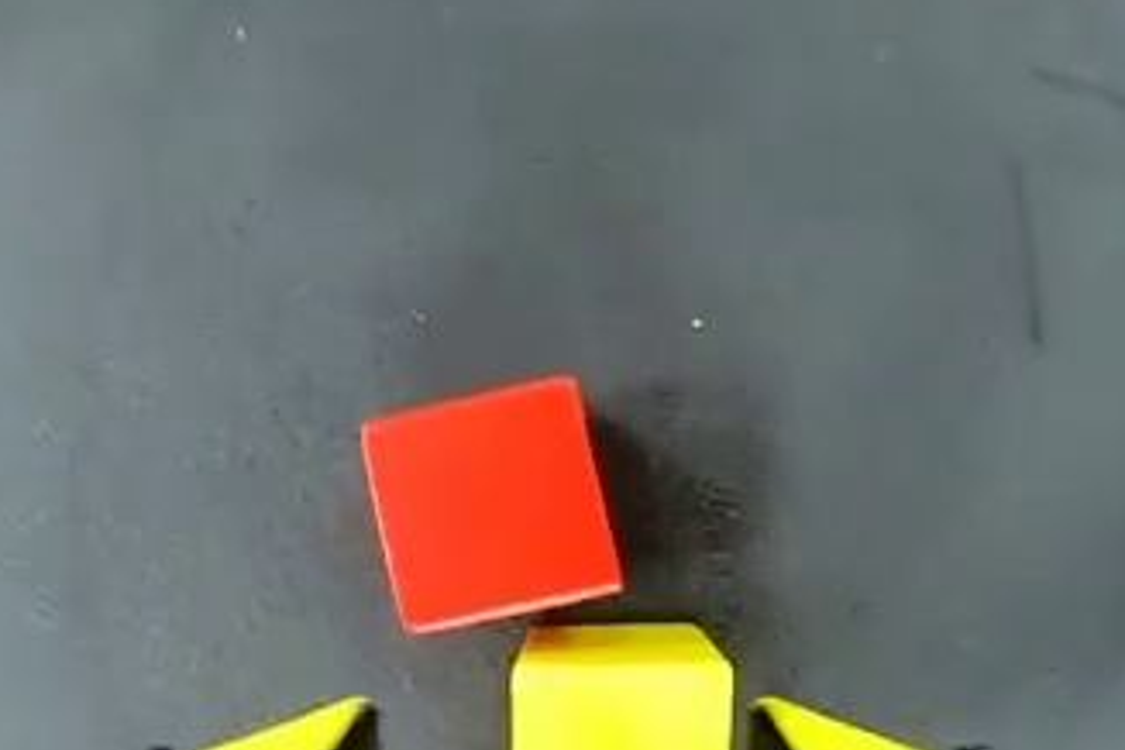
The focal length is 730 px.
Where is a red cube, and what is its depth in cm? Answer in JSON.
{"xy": [493, 500], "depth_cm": 9.3}
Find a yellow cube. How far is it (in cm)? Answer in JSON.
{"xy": [620, 741], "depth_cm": 9.0}
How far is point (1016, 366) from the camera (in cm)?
12.5
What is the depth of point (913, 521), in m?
0.123
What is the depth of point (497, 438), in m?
0.093
